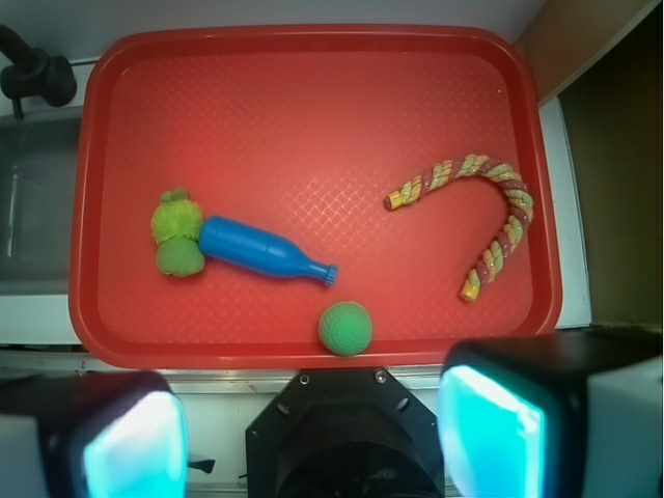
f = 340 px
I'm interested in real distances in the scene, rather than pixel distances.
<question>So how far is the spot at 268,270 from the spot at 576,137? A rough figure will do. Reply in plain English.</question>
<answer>Roughly 297 mm in a straight line.</answer>
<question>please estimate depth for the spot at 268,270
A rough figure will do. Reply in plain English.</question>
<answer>The camera is 264 mm from the spot at 268,270.</answer>
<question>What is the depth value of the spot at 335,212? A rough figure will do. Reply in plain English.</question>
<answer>I'd estimate 288 mm.</answer>
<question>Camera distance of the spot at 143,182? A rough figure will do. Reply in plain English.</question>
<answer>Estimated at 293 mm.</answer>
